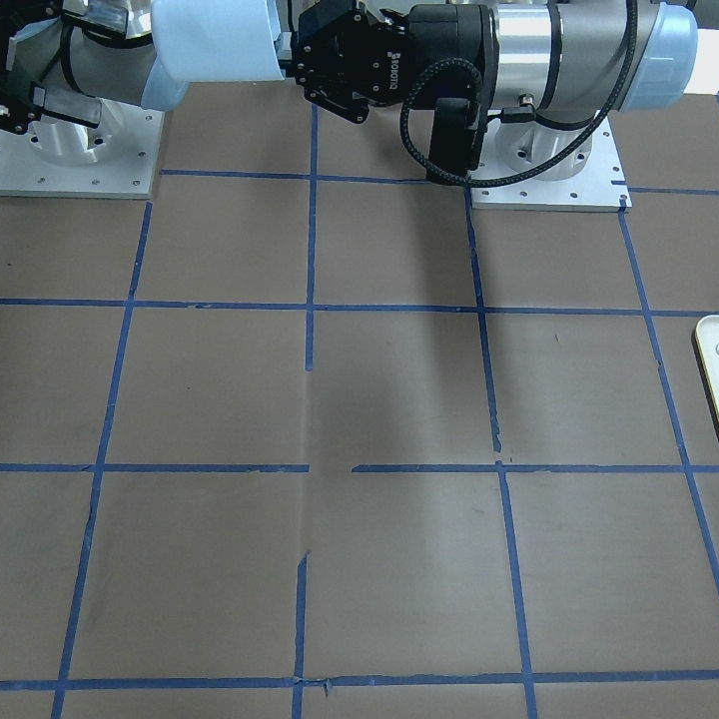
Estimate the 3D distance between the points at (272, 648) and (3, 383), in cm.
48.4
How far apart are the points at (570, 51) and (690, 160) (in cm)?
76.4
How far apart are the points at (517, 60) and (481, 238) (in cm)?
54.3
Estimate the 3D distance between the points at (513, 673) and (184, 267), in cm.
67.9
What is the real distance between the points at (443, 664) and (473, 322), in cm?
44.9
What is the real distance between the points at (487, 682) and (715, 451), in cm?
41.8
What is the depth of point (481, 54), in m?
0.502
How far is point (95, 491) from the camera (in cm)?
82.4
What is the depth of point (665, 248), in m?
1.047
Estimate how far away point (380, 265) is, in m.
1.013
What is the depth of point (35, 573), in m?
0.774
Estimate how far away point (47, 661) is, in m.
0.730
